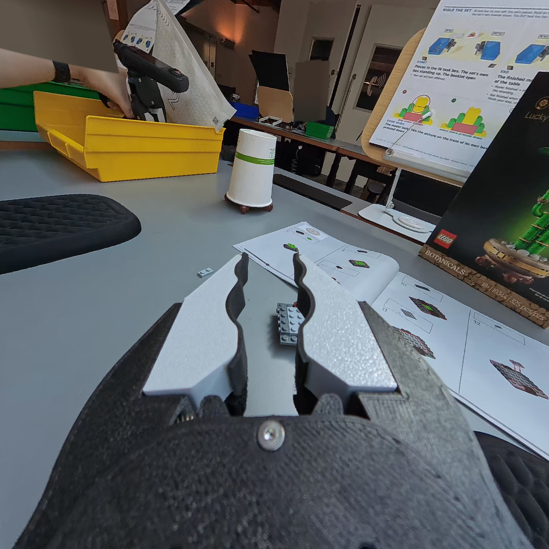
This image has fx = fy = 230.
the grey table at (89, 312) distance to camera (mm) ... 196
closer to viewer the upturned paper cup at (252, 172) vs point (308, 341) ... point (308, 341)
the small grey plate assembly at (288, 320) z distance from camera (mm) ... 212
